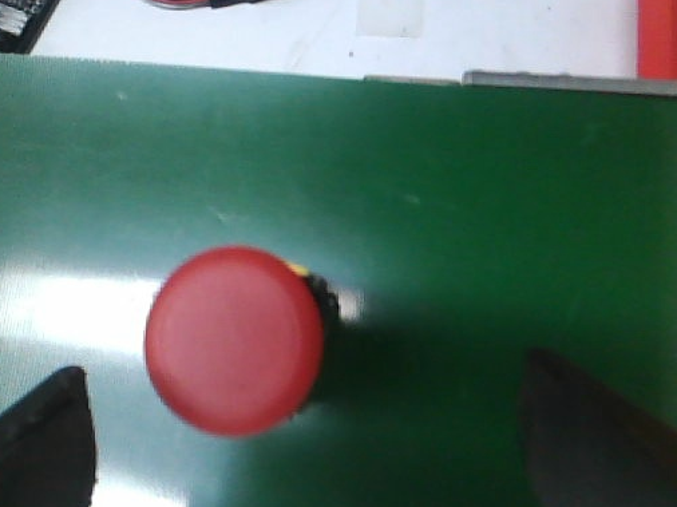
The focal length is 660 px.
Relative to the camera, the point at column 221, row 241 sits at a depth of 22 cm.
Comparing the point at column 609, row 479 and the point at column 47, row 142, the more distant object is the point at column 47, row 142.
Along the camera's viewing axis, the point at column 169, row 233 is 22 cm out.
Relative to the camera, the point at column 43, row 451 sits at a depth of 9 cm.
The point at column 175, row 502 appears at a camera distance of 20 cm.
